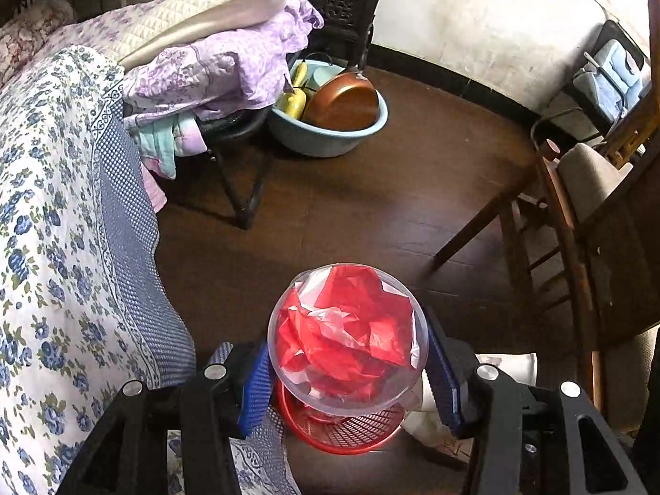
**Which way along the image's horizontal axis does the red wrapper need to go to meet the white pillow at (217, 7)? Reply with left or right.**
left

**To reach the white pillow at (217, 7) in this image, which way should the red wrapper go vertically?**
up

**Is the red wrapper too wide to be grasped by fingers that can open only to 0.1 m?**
no

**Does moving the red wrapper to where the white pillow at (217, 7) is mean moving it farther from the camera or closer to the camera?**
farther

